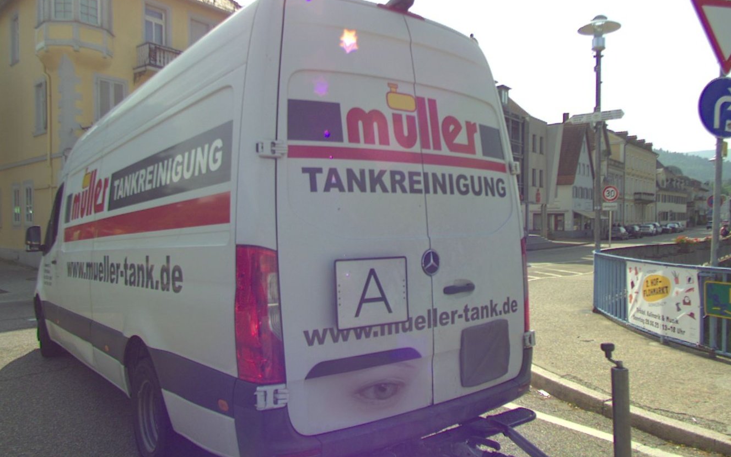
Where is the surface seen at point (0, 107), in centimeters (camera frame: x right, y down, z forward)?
(-1582, -509, 2288)

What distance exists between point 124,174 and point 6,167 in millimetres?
22993

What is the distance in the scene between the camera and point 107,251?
13.1 feet

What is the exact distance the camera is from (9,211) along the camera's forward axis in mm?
22174

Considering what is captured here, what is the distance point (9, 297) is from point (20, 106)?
10.7 m

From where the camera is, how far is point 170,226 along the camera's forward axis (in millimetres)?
2985

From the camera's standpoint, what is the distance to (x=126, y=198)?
3687mm

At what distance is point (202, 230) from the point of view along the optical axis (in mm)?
2662

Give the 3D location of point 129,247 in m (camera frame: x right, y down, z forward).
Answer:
(-1.55, 0.12, 3.52)

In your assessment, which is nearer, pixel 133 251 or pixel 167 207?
pixel 167 207

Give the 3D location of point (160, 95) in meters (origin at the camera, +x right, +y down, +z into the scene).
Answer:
(-1.28, -0.81, 3.34)

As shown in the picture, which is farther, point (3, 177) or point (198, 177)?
point (3, 177)

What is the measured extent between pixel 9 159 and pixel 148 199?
2330 centimetres

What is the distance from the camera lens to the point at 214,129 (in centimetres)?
268

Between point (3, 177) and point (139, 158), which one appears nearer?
point (139, 158)

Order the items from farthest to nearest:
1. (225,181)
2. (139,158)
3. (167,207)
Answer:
(139,158) → (167,207) → (225,181)

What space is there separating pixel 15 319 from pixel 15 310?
1493mm

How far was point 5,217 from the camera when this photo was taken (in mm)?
22637

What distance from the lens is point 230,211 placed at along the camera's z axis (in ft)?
7.00

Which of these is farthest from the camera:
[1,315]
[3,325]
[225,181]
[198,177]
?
[1,315]

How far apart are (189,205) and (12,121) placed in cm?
2359

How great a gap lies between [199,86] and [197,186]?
1.74 feet

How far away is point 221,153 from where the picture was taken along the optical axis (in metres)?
2.54
